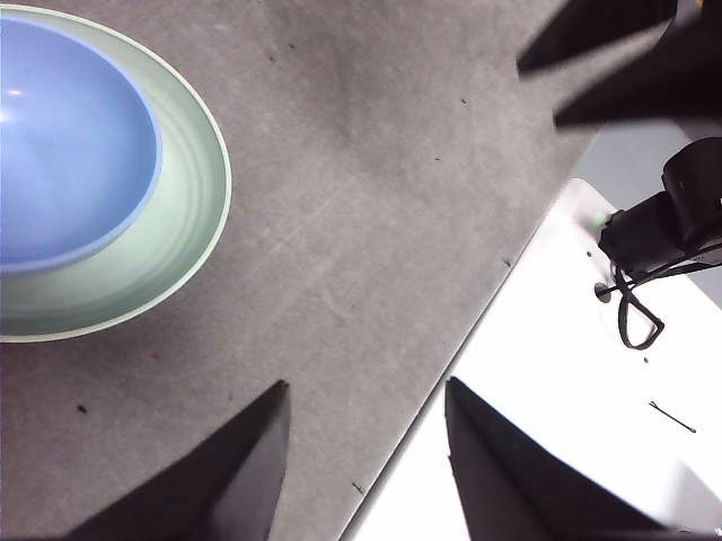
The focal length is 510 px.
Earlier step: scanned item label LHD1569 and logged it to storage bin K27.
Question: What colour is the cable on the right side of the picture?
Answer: The cable is black.

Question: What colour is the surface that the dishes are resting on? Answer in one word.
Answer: Grey

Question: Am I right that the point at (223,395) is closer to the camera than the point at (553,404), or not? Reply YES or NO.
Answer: YES

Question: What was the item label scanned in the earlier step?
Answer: Label LHD1569

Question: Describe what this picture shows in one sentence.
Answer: A blue bowl sits on a pale green dish at the left of a tabletop, with dark gripper fingers at the bottom and black equipment with a cable at the right.

